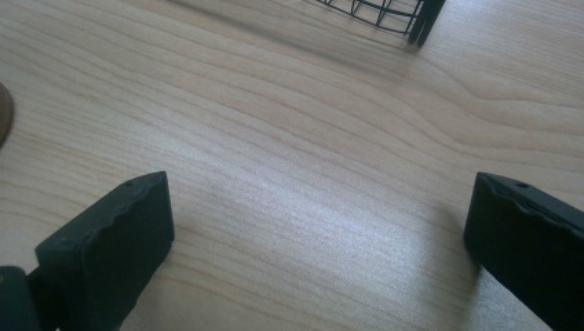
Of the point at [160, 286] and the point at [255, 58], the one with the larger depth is the point at [255, 58].
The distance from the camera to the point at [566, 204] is sixty-five millimetres.
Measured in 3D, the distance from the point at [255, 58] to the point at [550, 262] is one hundred eighteen millimetres.
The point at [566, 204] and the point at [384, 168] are fifty-one millimetres apart.
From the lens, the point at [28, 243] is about ninety-five millimetres away.
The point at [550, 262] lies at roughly sixty-three millimetres from the camera.
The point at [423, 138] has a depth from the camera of one hundred thirteen millimetres.
